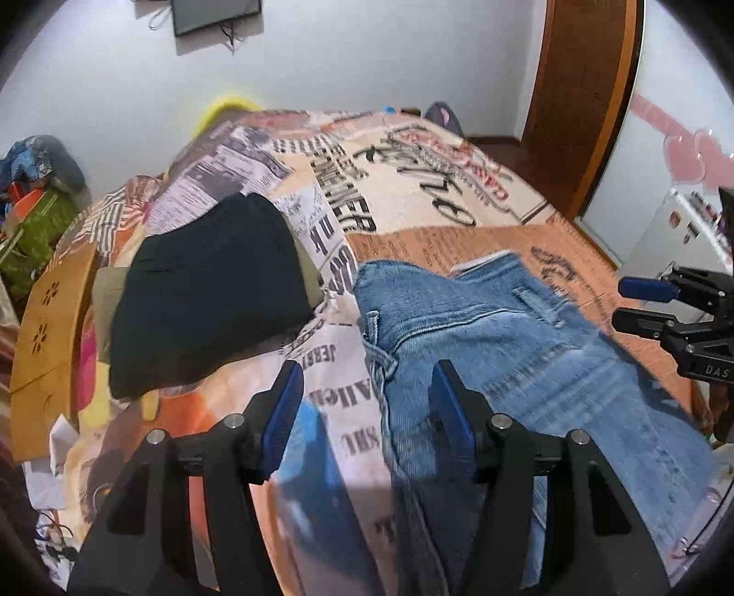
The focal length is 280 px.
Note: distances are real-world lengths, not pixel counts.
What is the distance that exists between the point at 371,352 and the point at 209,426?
0.157 meters

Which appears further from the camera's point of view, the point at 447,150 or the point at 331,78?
the point at 331,78

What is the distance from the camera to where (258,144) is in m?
0.482

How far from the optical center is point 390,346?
0.507 feet

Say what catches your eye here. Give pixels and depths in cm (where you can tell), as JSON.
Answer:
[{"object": "folded black garment", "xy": [206, 293], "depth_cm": 24.1}, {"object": "blue jeans", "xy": [495, 348], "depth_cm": 14.1}, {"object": "wooden panel", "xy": [46, 339]}]

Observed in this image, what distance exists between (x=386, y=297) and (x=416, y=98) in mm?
1726

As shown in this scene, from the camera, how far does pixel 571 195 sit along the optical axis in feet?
4.788

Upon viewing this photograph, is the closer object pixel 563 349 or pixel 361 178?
pixel 563 349

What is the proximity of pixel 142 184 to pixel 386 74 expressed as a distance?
1.326 meters

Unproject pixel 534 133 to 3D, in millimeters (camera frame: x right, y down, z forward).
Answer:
(1308, -1277, 1656)

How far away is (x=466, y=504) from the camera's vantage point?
0.298ft

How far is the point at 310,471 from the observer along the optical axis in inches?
5.93

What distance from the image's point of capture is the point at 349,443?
0.159 meters

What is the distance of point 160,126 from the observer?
891mm

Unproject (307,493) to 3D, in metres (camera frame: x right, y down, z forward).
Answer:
(-0.038, 0.123, 0.141)

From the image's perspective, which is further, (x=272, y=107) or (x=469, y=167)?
(x=272, y=107)

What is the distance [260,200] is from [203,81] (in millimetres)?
1185

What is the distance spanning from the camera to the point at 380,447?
0.156m
